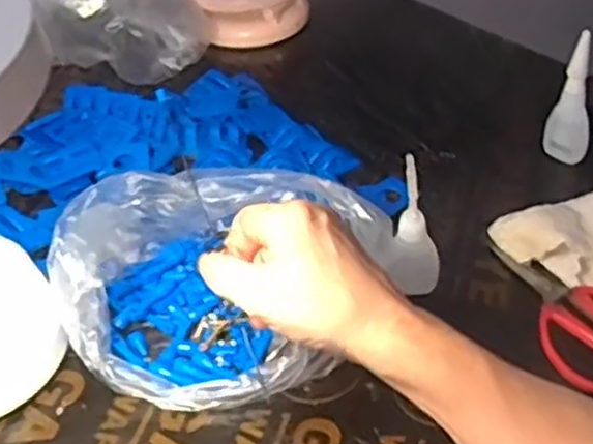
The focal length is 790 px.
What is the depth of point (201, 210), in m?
0.456
